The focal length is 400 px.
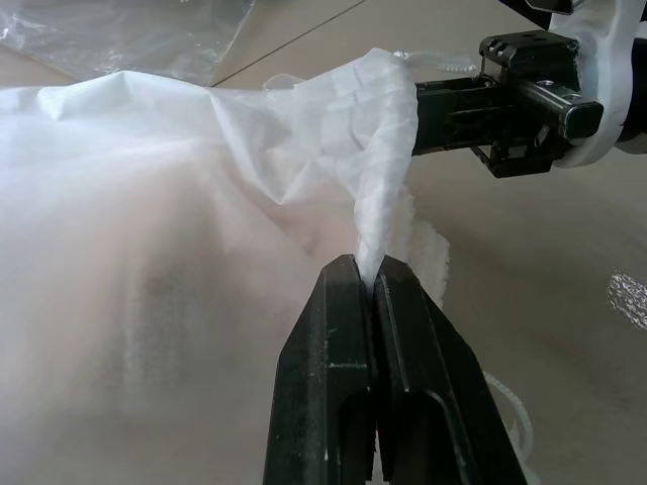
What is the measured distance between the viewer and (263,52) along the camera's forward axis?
0.952 feet

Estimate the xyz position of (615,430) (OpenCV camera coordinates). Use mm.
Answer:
(147, 94, 198)

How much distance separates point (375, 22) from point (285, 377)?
0.355 metres

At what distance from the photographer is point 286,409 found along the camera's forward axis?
57 mm

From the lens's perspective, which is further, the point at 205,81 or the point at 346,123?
the point at 205,81

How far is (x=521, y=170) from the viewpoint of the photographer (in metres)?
0.173

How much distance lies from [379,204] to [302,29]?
0.898 ft

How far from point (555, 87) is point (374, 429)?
14.5 centimetres

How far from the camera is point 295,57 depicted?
0.290 meters

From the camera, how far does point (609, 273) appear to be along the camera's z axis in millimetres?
264

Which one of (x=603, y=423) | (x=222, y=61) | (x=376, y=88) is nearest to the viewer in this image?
(x=376, y=88)

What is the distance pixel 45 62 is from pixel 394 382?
311 millimetres

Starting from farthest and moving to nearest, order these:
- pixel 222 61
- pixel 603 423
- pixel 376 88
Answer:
pixel 222 61
pixel 603 423
pixel 376 88

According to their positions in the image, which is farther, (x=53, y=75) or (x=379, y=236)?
(x=53, y=75)

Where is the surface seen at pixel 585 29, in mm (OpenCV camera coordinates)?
(101, -83, 151)

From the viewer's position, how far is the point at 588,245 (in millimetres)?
273

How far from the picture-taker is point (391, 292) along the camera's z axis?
2.85 inches

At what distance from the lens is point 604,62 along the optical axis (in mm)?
145

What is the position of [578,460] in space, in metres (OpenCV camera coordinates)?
(0.119, 0.101, 0.184)

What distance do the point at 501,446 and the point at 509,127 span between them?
0.462 feet

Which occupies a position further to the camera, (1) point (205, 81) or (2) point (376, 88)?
(1) point (205, 81)

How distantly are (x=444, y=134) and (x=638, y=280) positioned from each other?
0.210 meters

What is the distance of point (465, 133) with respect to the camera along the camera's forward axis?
163 mm
